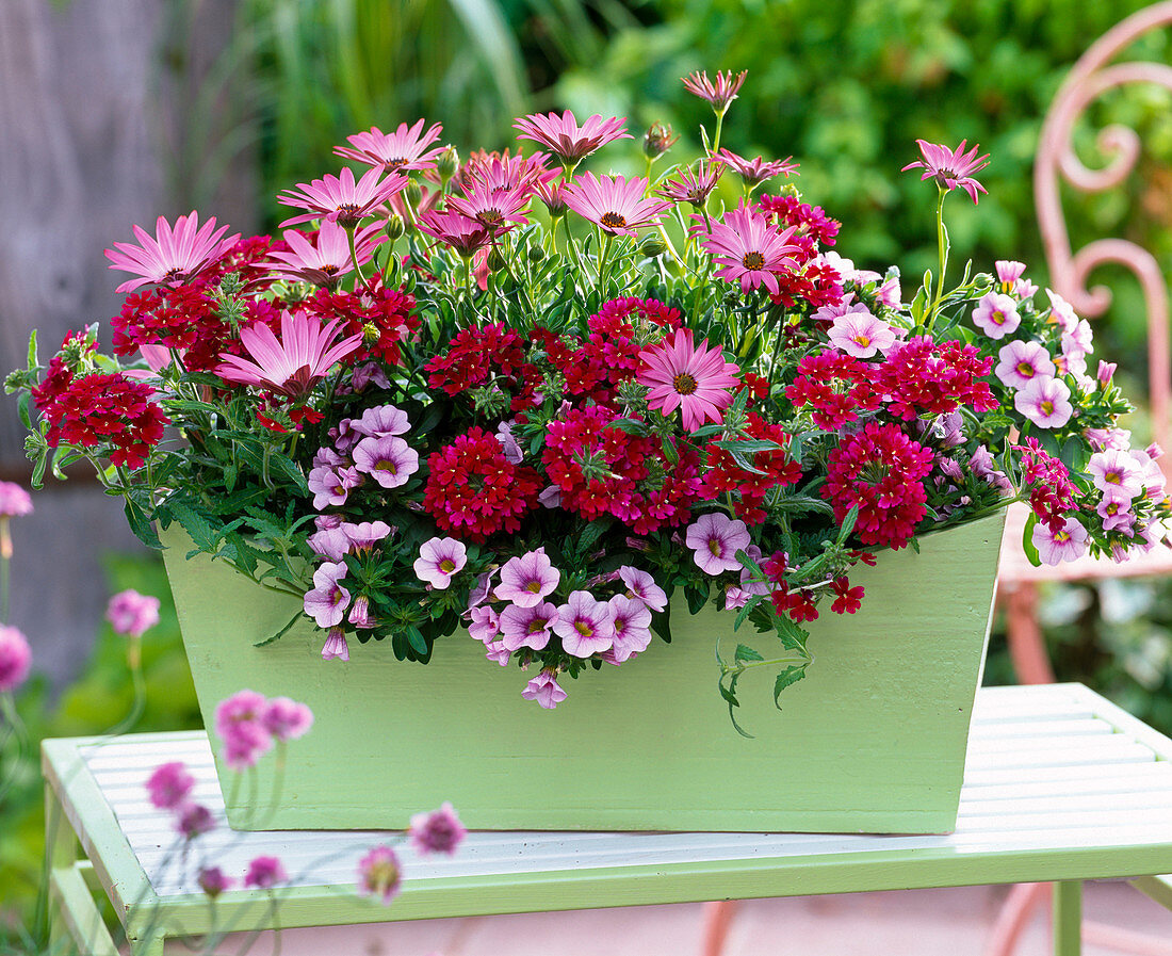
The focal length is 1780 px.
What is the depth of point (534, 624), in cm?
98.4
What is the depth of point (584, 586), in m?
0.994
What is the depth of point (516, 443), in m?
1.004
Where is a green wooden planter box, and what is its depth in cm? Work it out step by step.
Position in the image: (620, 714)
Edges: (204, 720), (972, 702)
Apparent size = sqrt((972 - 204)^2 + (720 - 702)^2) = 768 px
True size ≈ 45.0 cm
Distance = focal length * true size / apparent size = 1780 * 45.0 / 768 = 104.3 cm
